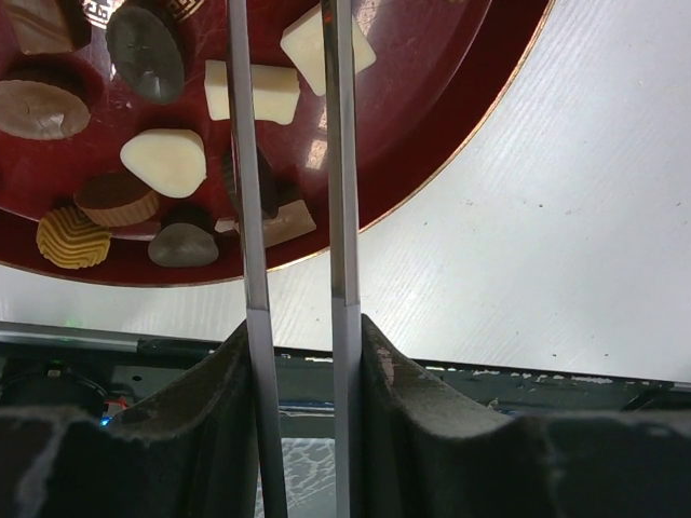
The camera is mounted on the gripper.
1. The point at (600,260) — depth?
31.8 centimetres
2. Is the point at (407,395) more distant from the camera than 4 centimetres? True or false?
True
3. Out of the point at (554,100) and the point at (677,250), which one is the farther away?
The point at (677,250)
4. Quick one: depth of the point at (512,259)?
30.2 centimetres
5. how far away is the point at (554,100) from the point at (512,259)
10.6 centimetres
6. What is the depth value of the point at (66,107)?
17.0 centimetres
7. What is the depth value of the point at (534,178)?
25.9 centimetres
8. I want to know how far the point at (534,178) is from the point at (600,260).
9.9 centimetres
